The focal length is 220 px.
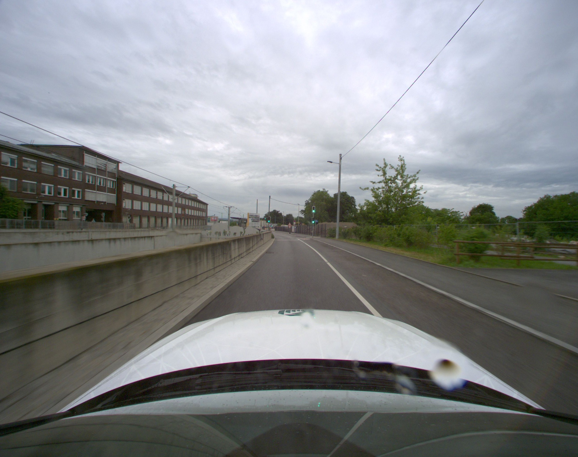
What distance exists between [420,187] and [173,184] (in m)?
36.0

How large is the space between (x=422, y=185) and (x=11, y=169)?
215 ft

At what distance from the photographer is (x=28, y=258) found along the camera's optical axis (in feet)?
31.5

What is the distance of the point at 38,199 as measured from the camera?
38875 millimetres

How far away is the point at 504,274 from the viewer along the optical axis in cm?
660

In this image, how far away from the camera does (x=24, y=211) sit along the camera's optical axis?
3484cm

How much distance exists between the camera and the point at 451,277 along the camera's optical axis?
6384mm

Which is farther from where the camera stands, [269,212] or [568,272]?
[269,212]

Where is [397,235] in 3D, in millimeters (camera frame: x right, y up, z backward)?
(7974, -634, -16498)

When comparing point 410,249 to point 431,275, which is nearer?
point 431,275

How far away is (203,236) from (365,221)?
78.3 ft

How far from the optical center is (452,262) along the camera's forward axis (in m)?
8.87

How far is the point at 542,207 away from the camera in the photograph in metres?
75.2

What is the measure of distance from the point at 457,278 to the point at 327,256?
6219mm

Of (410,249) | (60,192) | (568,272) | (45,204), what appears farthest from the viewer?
(60,192)

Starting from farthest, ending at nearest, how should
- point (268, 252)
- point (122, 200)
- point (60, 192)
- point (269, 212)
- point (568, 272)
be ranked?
point (122, 200), point (60, 192), point (269, 212), point (268, 252), point (568, 272)

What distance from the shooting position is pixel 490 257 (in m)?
10.1

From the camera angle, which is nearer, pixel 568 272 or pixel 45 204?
pixel 568 272

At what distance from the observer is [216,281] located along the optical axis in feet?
18.4

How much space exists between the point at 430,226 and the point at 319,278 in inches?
835

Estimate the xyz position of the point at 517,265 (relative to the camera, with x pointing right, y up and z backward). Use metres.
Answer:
(8.54, -1.45, -8.22)

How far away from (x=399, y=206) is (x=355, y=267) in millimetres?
30495

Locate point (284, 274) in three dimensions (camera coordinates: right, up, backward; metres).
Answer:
(-0.28, -1.53, -7.05)
